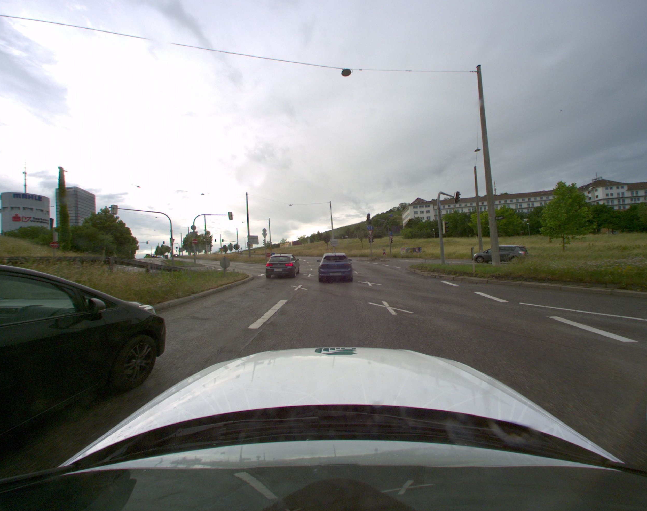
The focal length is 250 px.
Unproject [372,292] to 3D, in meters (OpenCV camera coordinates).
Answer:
(1.83, 1.36, 9.26)

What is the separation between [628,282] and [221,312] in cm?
1258

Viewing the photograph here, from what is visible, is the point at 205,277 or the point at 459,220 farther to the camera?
the point at 459,220

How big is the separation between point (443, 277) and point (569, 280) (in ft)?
15.1

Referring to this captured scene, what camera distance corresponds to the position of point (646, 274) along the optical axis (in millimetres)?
7667

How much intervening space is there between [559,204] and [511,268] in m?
22.8

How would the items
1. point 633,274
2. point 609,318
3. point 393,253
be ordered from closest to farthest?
point 609,318, point 633,274, point 393,253

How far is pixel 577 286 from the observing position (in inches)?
330

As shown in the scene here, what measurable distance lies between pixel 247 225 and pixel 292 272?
106 ft

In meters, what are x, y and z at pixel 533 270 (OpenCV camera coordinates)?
(8.63, 0.59, 9.98)

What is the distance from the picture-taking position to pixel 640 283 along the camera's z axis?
7575 millimetres

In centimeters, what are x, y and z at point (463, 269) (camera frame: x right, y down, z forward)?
(702, 70, 1227)

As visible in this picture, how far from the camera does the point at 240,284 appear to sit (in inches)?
494

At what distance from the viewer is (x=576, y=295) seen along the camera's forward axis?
753 centimetres

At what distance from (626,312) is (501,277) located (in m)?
5.04

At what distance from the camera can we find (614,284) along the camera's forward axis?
791 cm

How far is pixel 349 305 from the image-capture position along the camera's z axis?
7262mm

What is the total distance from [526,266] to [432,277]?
12.9ft

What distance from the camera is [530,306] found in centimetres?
645

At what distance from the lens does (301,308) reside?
7.35 meters

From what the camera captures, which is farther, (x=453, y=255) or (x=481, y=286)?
(x=453, y=255)

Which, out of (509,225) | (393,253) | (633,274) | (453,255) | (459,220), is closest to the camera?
(633,274)

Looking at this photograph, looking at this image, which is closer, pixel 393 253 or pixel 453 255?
pixel 453 255
